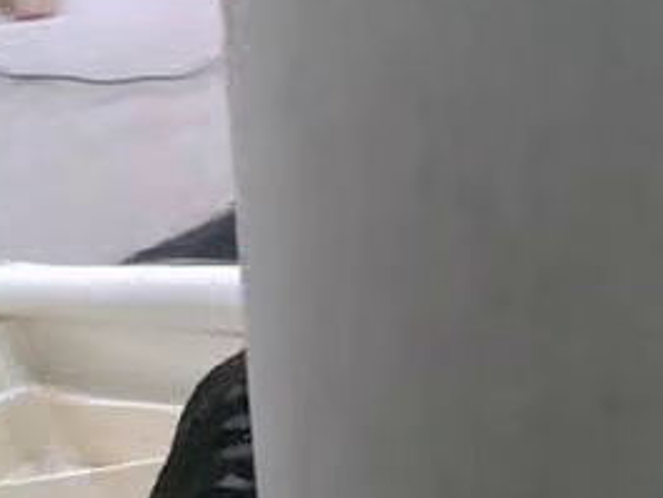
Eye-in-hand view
Depth of the point at [654, 238] from the viewer? Tell me briefly. -> Estimated at 0.050 m.
Quick one: depth of the point at [586, 156]? Tell me briefly. -> About 0.051 m.
How far from the camera would you say the point at [186, 476] is? Answer in a sentence. -> That's 0.070 m.
how far between the point at [654, 238] and the point at [641, 201]
Tell me briefly. -> roughly 0.002 m
In this picture, how far from the camera is the point at [391, 316]? Tell me briefly. -> 0.052 m.
